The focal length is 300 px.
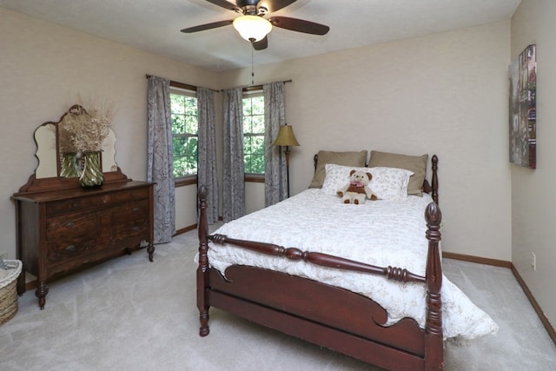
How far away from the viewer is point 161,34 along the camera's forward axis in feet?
10.8

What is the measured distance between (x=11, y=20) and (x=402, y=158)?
4039 millimetres

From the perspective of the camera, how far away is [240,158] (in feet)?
15.7

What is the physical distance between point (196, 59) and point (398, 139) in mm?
2960

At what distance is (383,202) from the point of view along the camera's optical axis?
2.90 m

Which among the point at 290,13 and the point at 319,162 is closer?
the point at 290,13

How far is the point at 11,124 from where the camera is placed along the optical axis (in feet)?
8.90

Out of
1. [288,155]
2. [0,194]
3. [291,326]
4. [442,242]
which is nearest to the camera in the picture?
[291,326]

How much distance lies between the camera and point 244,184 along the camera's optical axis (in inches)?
195

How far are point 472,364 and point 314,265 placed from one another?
113 cm

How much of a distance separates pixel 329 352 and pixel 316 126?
9.72 feet

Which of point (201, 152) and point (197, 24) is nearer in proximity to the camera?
point (197, 24)

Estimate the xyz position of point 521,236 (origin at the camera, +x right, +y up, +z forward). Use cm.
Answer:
(226, -47, 277)

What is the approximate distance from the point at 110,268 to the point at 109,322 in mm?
1169

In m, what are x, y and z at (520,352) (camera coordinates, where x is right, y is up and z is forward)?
(1.51, -1.04, 1.86)

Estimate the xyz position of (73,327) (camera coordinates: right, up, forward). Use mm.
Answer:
(-1512, -1046, 2213)

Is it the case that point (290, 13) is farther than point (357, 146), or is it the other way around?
point (357, 146)

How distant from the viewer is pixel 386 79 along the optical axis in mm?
3656

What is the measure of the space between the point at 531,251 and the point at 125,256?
4.10 meters

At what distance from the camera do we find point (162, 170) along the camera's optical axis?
13.2 feet

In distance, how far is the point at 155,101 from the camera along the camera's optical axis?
3.92 metres

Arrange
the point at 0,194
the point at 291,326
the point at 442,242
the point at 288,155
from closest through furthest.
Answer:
the point at 291,326, the point at 0,194, the point at 442,242, the point at 288,155

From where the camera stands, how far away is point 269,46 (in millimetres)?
3764
